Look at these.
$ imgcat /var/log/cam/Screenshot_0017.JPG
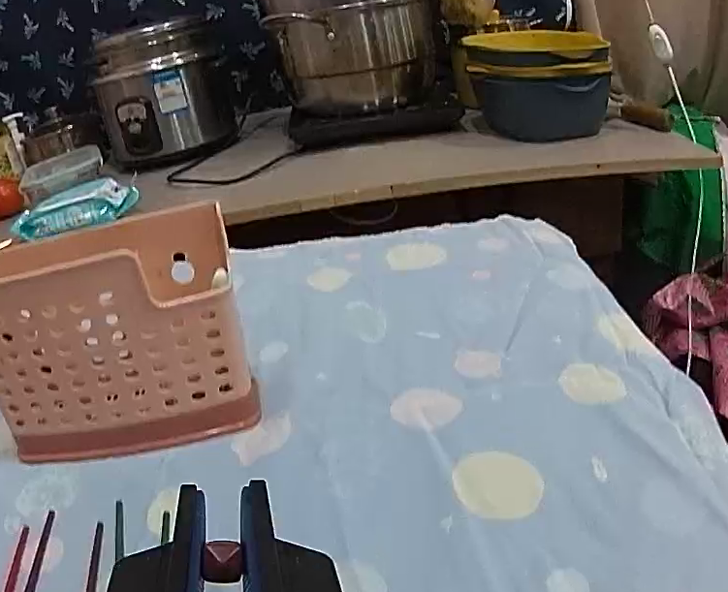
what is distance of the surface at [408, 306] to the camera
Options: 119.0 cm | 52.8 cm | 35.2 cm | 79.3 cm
52.8 cm

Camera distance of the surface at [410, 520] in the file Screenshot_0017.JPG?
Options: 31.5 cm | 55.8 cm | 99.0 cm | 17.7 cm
31.5 cm

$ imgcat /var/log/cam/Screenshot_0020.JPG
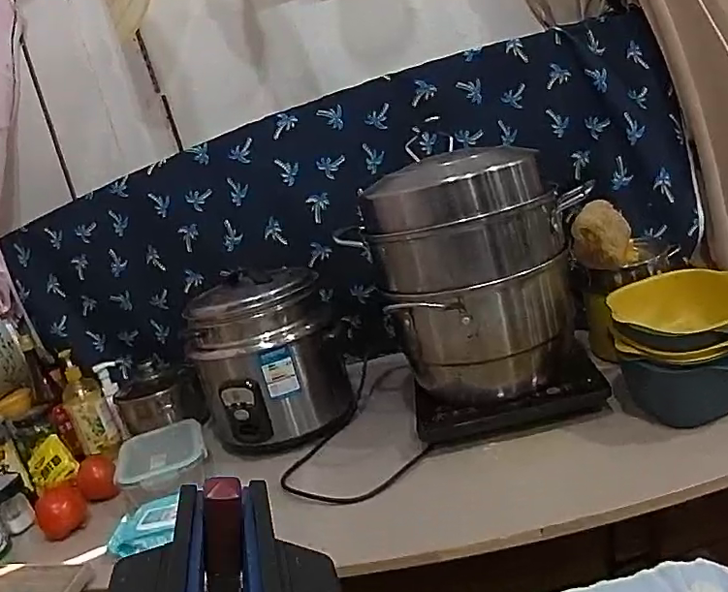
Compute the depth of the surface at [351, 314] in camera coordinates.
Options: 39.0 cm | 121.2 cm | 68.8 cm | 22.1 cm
121.2 cm

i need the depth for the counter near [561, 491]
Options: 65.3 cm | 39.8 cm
65.3 cm

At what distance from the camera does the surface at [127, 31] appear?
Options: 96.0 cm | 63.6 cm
96.0 cm

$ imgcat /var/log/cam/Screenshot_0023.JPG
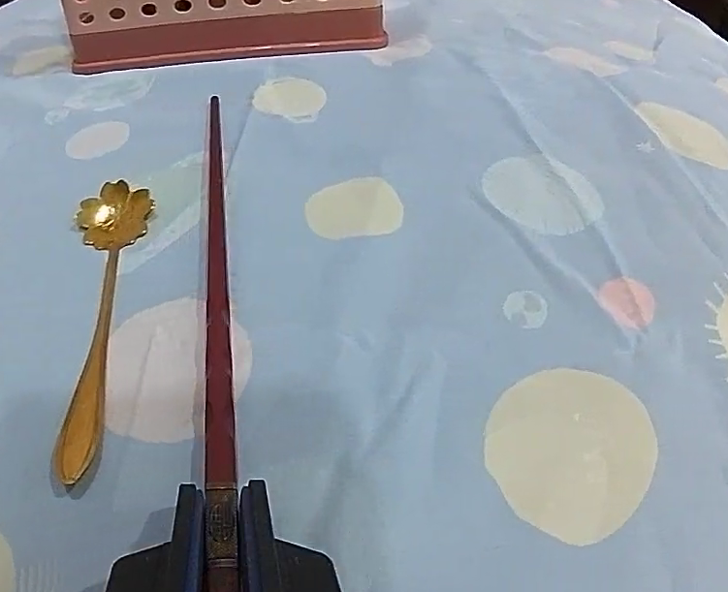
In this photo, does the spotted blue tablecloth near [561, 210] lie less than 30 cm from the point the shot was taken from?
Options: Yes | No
Yes

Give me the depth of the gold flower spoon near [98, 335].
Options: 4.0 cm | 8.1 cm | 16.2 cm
16.2 cm

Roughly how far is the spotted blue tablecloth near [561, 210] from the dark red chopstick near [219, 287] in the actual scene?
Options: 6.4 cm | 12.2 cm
12.2 cm

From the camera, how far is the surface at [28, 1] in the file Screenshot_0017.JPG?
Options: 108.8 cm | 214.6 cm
108.8 cm

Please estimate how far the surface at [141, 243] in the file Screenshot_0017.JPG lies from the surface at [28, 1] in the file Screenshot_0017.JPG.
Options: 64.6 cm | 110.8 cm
110.8 cm

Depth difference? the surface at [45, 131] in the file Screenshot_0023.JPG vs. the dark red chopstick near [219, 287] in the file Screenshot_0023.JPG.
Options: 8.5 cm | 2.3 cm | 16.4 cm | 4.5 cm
8.5 cm

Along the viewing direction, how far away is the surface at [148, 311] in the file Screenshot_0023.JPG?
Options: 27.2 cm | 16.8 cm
16.8 cm

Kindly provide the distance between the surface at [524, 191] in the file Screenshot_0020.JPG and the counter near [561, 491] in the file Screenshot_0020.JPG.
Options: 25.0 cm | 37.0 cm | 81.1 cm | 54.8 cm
37.0 cm

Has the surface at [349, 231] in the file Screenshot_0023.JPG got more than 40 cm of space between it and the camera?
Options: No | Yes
No

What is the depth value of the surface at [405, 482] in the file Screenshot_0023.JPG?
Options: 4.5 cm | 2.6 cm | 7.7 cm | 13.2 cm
13.2 cm

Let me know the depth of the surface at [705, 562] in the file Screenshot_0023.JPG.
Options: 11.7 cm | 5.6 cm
11.7 cm

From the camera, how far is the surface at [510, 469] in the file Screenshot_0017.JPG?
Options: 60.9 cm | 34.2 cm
34.2 cm

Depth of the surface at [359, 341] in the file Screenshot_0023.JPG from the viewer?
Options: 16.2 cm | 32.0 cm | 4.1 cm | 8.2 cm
16.2 cm

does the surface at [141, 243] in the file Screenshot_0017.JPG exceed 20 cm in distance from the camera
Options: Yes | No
Yes

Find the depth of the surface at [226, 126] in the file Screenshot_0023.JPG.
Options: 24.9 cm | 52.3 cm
24.9 cm

